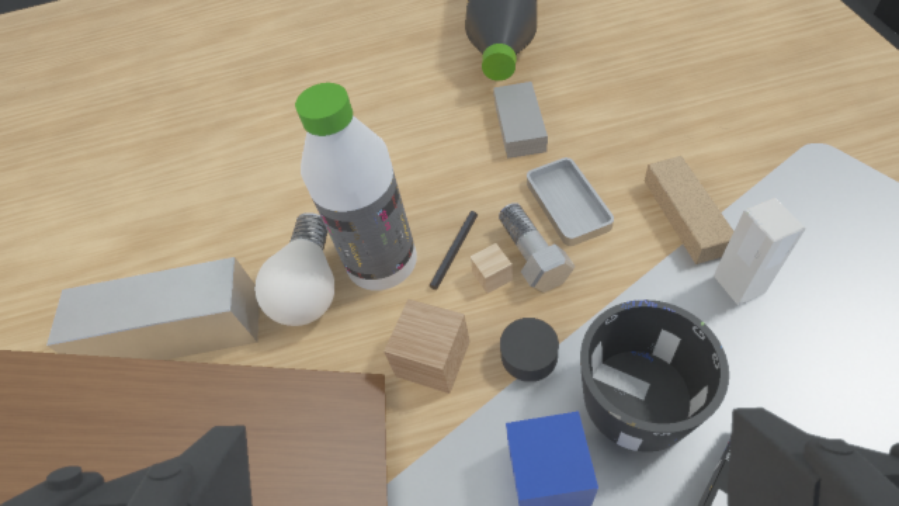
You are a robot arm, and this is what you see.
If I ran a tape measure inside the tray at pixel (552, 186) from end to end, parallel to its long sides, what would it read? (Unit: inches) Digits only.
2.8
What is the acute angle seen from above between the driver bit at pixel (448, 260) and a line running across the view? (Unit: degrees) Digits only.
65
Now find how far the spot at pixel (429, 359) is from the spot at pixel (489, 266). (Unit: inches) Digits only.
3.5
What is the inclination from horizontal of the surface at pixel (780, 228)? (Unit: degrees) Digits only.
1
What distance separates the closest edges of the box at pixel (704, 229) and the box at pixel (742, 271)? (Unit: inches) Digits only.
0.4
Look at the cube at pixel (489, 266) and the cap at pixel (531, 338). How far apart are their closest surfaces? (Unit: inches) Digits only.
1.5
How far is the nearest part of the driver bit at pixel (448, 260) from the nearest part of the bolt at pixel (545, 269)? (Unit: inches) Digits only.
0.9
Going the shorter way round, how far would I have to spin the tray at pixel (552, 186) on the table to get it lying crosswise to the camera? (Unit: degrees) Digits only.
69
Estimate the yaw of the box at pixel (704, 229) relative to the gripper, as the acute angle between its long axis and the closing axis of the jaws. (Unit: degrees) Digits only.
78
